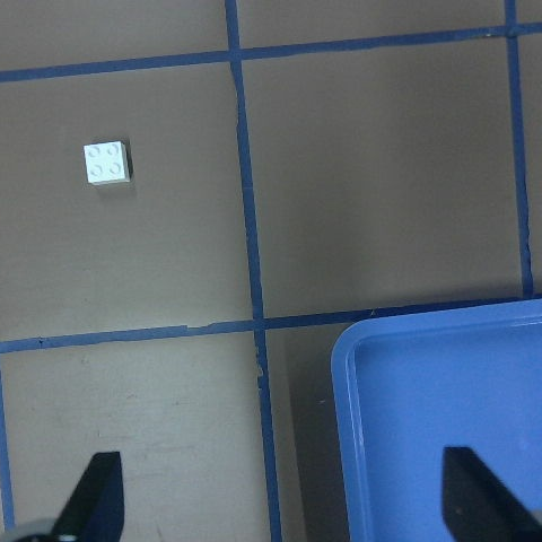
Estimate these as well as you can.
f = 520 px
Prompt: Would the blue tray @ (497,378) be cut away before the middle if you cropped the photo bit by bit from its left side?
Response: No.

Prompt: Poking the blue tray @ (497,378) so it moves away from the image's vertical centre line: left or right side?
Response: Left.

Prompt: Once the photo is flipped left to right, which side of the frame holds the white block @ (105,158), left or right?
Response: Right.

